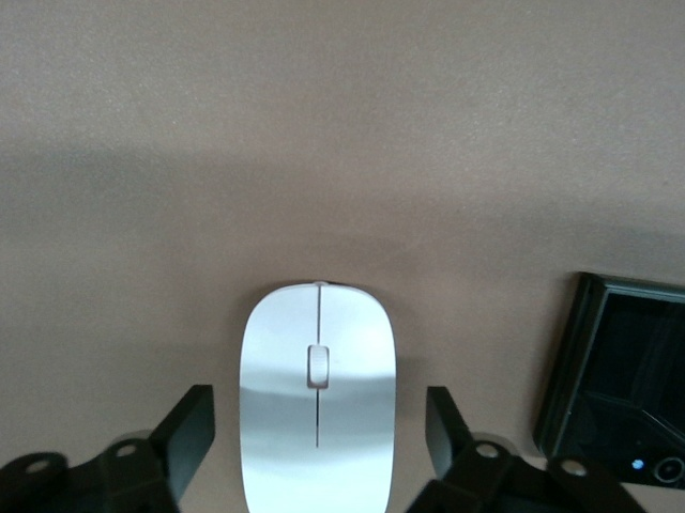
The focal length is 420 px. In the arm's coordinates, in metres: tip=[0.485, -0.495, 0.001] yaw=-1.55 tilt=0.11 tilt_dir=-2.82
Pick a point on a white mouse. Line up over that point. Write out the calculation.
White mouse: at (317, 395)
Spot straight below the gripper: (319, 417)
Gap right in the picture ≈ 0.000 m
Gap up in the picture ≈ 0.018 m
Picture right, in the arm's axes = (cos(yaw), sin(yaw)) = (cos(-1.55), sin(-1.55)) = (0.021, -1.000)
Picture up, in the arm's axes = (-sin(yaw), cos(yaw)) = (1.000, 0.021)
Move = gap right · picture right + gap up · picture up = 0.000 · (0.021, -1.000) + 0.018 · (1.000, 0.021) = (0.018, 0.000) m
New position = tip + move = (0.485, -0.495) + (0.018, 0.000) = (0.503, -0.495) m
Length of the move = √(0.018² + 0.000²) = 0.018 m
Already lined up (within 0.02 m)? 0.018 < 0.02, so yes
